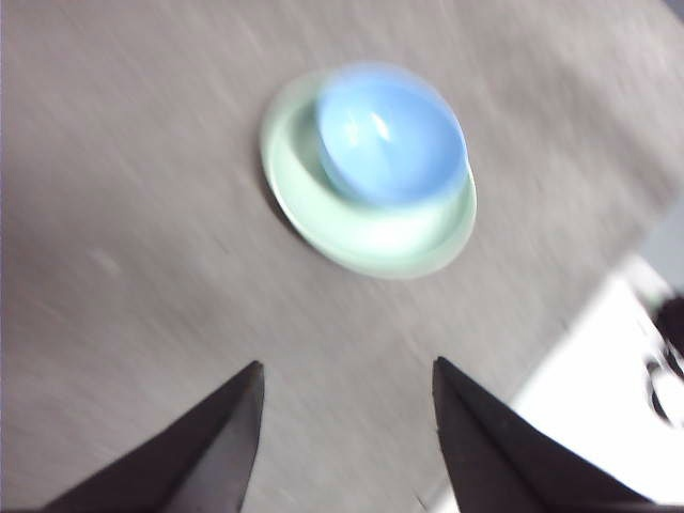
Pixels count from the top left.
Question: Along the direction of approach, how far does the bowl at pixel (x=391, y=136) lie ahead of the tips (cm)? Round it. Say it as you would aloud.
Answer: thirty-seven centimetres

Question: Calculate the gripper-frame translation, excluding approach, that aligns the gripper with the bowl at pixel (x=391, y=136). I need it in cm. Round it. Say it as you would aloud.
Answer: right by four centimetres / up by two centimetres

